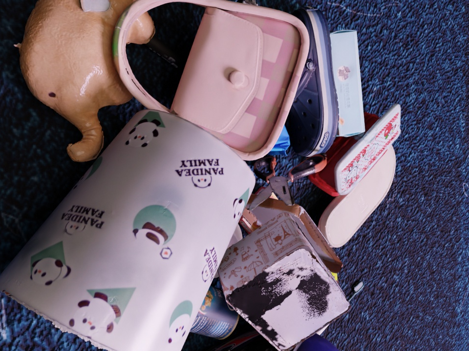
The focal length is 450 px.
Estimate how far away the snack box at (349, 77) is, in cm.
77.5
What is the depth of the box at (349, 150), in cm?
82.9
